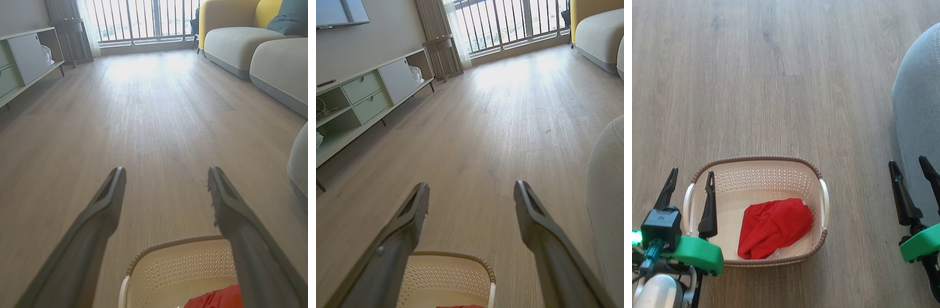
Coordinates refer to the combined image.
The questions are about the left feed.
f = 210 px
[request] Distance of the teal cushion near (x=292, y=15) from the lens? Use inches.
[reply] It's 56.1 in away.
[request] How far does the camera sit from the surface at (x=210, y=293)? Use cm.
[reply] Looks like 46.7 cm.
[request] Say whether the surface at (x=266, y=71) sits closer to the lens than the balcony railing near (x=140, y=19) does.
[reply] Yes.
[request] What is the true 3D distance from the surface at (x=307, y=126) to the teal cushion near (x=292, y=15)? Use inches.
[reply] The distance is about 57.8 in.
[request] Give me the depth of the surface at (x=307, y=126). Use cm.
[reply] 52.0 cm from the camera.
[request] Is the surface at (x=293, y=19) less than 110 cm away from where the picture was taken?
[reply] No.
